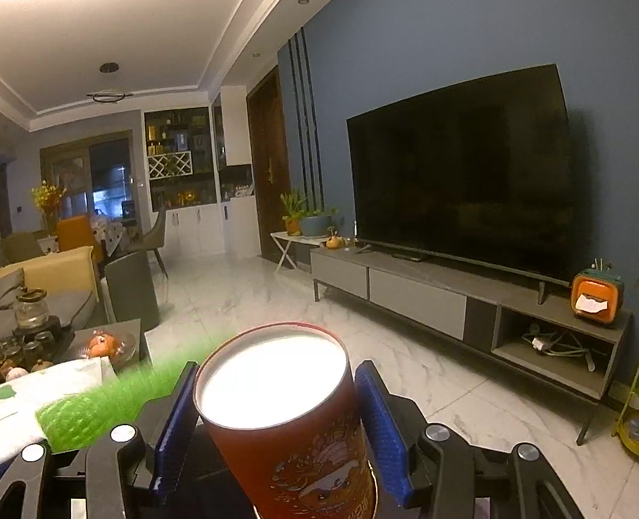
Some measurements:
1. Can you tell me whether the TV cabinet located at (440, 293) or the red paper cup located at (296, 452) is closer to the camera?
red paper cup
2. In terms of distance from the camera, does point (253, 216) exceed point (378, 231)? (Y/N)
Y.
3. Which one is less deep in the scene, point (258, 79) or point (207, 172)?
point (258, 79)
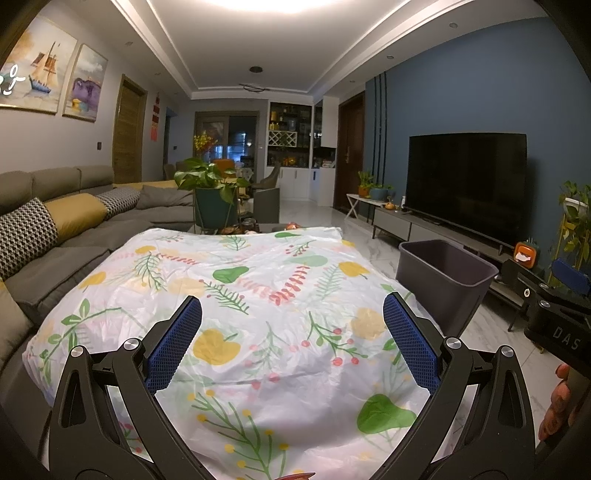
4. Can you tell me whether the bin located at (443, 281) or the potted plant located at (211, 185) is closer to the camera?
bin
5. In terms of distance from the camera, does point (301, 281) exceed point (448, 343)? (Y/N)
Y.
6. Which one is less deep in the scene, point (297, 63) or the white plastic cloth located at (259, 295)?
white plastic cloth located at (259, 295)
